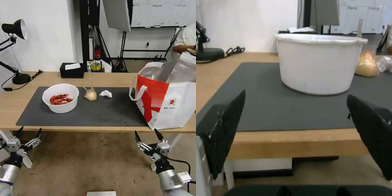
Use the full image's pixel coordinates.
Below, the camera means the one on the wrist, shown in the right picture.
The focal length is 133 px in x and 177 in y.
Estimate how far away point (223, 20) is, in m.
0.771
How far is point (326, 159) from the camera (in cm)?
123.1
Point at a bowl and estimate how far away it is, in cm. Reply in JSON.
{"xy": [319, 62], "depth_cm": 27.4}
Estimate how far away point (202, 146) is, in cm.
7.4
